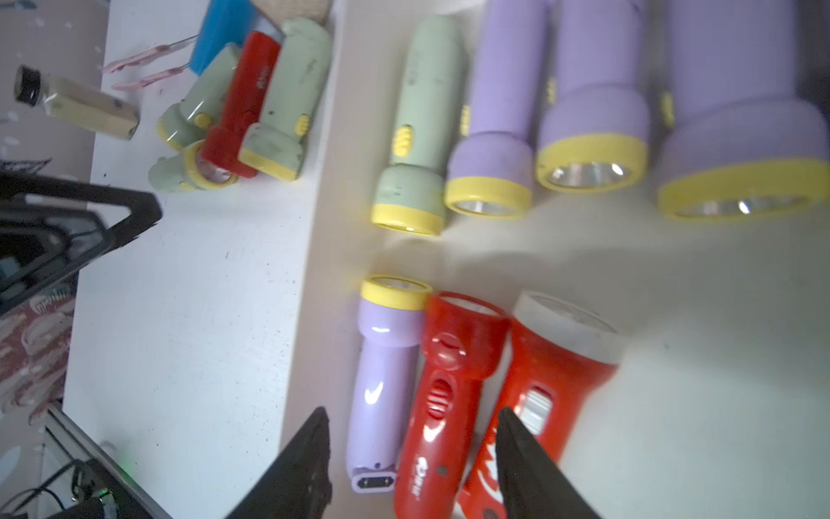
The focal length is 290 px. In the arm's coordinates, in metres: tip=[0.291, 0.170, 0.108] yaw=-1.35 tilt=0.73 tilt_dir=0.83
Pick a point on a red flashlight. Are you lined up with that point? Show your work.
Red flashlight: pixel (465, 330)
Spot straight below the gripper: (466, 378)
Offset right in the image ≈ 0.001 m
Offset up in the image ≈ 0.022 m
Image right, in the arm's axes = (cos(yaw), sin(yaw)) = (cos(-1.35), sin(-1.35)) = (0.219, -0.976)
Image up, in the arm's axes = (-sin(yaw), cos(yaw)) = (0.976, 0.219)
Move = offset right × image right + offset up × image up = 0.001 × (0.219, -0.976) + 0.022 × (0.976, 0.219) = (0.022, 0.004) m
Goal = tip + move = (0.291, 0.170) + (0.022, 0.004) = (0.313, 0.174) m
Distance to move = √(0.022² + 0.004²) = 0.022 m
Lined up (within 0.02 m)? 0.022 ≥ 0.02, so no
